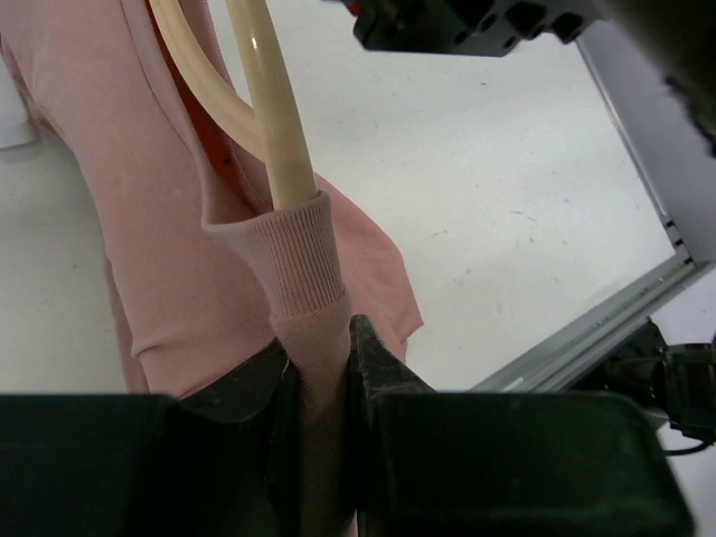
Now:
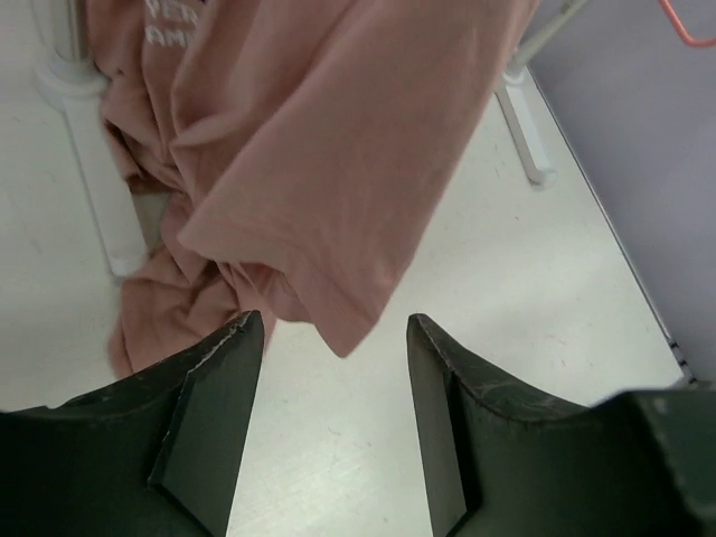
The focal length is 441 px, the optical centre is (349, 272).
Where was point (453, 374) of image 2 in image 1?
on the gripper
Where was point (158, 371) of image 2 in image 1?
on the gripper
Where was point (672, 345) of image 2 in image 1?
[668, 223]
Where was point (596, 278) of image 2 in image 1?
[578, 150]
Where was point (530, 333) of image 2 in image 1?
[493, 210]
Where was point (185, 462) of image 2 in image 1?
on the gripper
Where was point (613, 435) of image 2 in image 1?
on the gripper
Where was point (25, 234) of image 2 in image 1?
out of view
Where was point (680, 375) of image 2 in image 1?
[672, 253]
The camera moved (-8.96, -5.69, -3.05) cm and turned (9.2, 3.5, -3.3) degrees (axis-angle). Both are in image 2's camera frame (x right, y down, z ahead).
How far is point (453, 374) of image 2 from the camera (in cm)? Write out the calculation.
Match in image 1: it moves with the camera, so can't triangulate
Depth: about 9.1 cm
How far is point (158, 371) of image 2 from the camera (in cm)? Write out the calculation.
Match in image 1: it moves with the camera, so can't triangulate
Depth: about 9.4 cm
